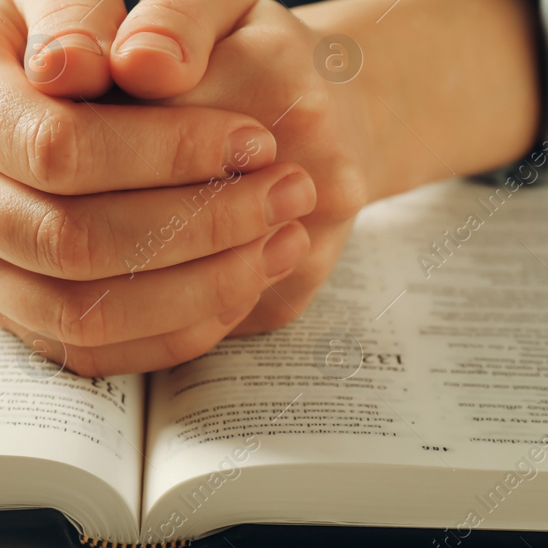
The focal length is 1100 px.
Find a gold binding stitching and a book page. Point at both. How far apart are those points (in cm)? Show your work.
Gold binding stitching: at (132, 545), depth ≈ 23.1 cm
Book page: at (464, 355), depth ≈ 26.8 cm
Difference in the image plane ≈ 8.6 cm
Depth difference = 26.8 − 23.1 = 3.7 cm
Distance = √(difference in the image plane² + depth difference²) = √(8.6² + 3.7²) = 9.4 cm
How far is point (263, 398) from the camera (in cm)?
25.0
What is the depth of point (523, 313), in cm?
28.3
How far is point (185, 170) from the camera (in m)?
0.240
